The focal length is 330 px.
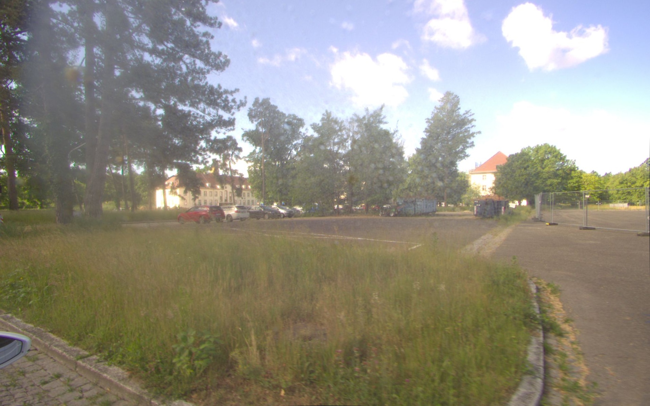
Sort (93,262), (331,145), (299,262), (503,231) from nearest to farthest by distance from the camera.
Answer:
(93,262)
(299,262)
(503,231)
(331,145)

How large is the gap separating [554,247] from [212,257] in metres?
11.0

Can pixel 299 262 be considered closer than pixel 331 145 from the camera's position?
Yes

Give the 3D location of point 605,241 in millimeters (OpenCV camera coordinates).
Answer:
(10552, 1182, 12506)

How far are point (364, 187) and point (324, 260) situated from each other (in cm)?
2689

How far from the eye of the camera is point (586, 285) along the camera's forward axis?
620cm

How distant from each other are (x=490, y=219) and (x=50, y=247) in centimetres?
2847

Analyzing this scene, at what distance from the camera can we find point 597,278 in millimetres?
6594

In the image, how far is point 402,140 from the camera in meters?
33.2

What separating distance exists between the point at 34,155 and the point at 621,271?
164 feet

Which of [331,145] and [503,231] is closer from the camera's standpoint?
[503,231]

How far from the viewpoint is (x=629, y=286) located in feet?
19.8

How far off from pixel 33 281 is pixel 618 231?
73.2ft

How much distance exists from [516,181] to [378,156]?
48557 millimetres

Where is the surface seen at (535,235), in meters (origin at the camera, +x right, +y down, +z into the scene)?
(9.20, 1.13, 14.54)

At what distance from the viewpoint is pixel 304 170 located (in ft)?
113

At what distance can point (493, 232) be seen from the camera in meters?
17.2

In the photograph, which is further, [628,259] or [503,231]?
[503,231]

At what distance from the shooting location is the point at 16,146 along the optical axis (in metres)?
32.2

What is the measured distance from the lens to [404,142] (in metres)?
32.5

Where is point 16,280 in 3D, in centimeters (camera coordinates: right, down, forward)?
(-525, 117, 565)

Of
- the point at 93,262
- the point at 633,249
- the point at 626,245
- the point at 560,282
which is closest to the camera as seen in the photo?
the point at 93,262

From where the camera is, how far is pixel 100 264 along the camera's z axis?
4607mm
